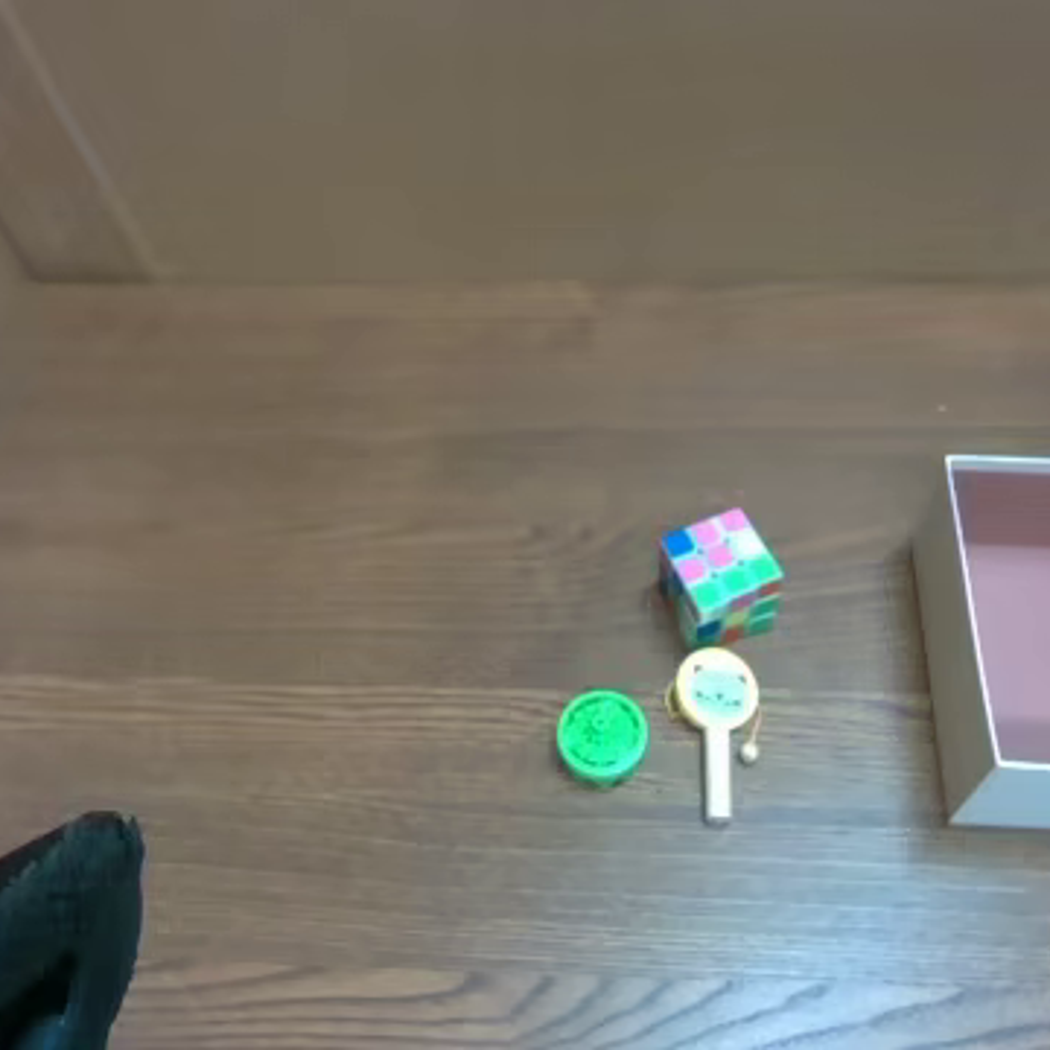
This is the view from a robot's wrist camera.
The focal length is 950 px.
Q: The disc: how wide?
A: Roughly 2.0 in
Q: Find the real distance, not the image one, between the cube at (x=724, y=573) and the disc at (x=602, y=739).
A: Roughly 4.7 in
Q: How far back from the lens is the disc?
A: Roughly 21.2 in
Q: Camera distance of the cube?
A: Roughly 22.0 in
